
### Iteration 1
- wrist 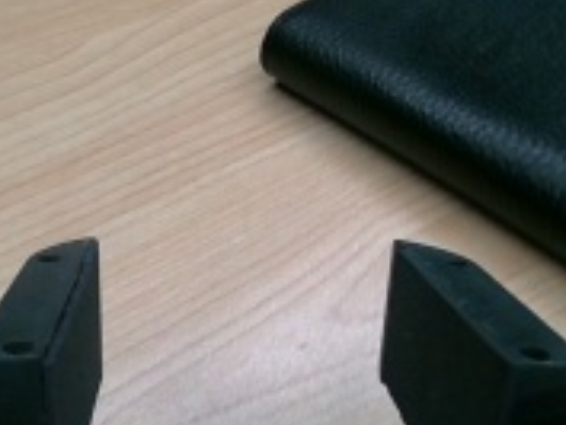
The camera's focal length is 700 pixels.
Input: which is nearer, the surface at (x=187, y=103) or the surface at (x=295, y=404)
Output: The surface at (x=295, y=404).
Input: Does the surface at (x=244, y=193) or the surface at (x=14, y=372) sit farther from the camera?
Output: The surface at (x=244, y=193).
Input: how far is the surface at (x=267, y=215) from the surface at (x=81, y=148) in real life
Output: Approx. 58 mm.

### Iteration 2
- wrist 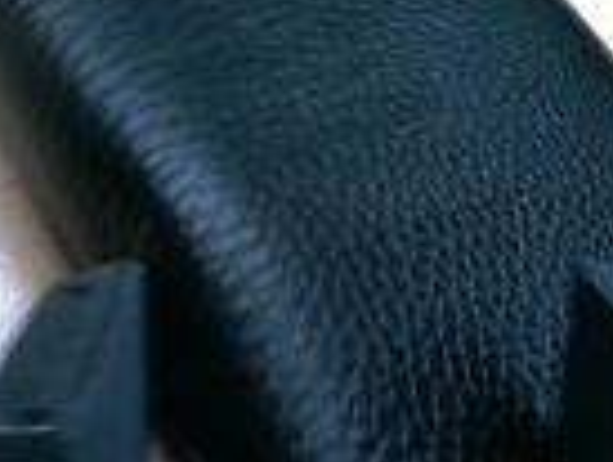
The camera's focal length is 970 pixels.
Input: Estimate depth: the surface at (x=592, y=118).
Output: Approx. 132 mm.
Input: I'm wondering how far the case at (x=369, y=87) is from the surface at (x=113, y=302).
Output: Approx. 45 mm.
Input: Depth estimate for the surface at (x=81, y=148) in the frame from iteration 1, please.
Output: Approx. 191 mm.

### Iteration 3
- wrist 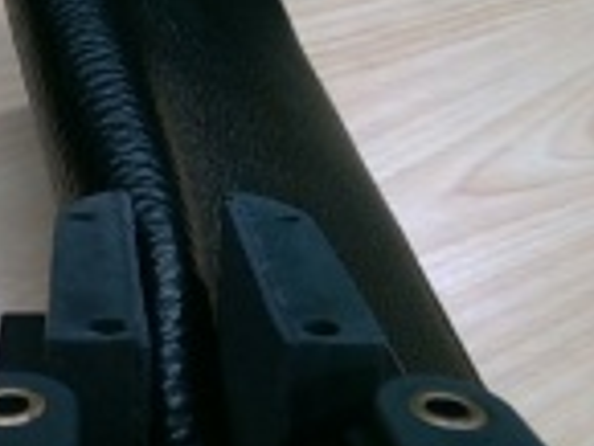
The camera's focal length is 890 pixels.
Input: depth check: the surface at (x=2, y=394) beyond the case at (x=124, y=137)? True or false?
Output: False.

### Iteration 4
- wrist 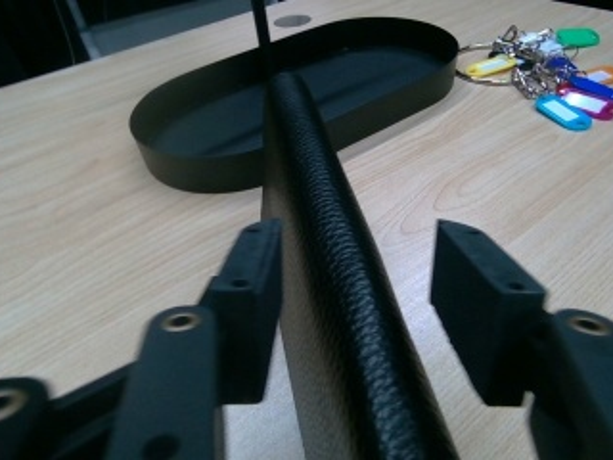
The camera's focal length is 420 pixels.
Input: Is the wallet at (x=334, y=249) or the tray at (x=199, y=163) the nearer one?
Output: The wallet.
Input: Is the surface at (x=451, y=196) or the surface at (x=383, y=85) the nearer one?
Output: The surface at (x=451, y=196).
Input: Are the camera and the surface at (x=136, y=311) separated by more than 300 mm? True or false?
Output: False.
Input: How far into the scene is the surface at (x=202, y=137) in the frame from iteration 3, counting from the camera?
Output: Approx. 141 mm.
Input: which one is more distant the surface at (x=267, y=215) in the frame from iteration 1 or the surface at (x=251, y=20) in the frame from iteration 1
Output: The surface at (x=251, y=20) in the frame from iteration 1.
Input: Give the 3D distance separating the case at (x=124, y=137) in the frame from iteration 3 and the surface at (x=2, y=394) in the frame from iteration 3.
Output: Approx. 63 mm.
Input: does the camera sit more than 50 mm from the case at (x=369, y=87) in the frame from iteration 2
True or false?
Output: True.
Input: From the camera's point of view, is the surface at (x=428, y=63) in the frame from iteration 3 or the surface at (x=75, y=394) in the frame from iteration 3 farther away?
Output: The surface at (x=428, y=63) in the frame from iteration 3.
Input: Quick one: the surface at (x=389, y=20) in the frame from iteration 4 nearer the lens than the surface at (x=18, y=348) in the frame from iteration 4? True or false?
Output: False.
